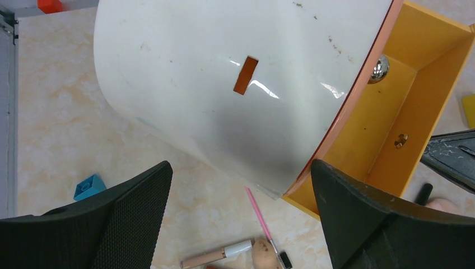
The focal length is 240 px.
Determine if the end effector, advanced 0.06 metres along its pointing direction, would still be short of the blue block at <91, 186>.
Yes
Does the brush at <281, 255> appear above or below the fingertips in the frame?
In the frame, the brush at <281, 255> is below the fingertips.
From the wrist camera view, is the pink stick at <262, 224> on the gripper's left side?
No
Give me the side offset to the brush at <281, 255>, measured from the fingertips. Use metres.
Estimate: 0.057 metres right.
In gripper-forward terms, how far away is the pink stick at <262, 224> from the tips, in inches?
About 1.8 inches along the axis.
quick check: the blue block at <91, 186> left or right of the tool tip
Looks like left.
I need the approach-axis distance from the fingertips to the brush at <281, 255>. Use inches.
It's 0.4 inches.
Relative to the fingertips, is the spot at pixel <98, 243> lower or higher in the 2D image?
The spot at pixel <98, 243> is lower in the 2D image.
